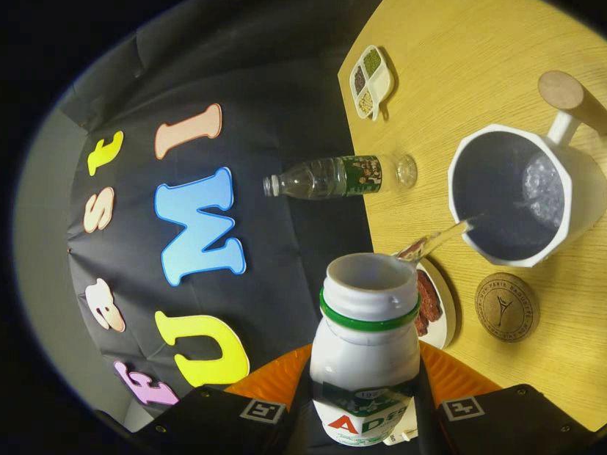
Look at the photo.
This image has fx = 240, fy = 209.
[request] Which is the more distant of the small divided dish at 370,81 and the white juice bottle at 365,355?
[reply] small divided dish
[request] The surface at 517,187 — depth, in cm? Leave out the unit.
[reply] 13.6
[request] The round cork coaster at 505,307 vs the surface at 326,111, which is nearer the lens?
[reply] round cork coaster at 505,307
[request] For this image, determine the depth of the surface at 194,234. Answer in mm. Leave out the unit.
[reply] 707
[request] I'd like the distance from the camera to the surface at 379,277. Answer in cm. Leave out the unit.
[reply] 9.9
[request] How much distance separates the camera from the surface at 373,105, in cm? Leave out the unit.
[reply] 43.2
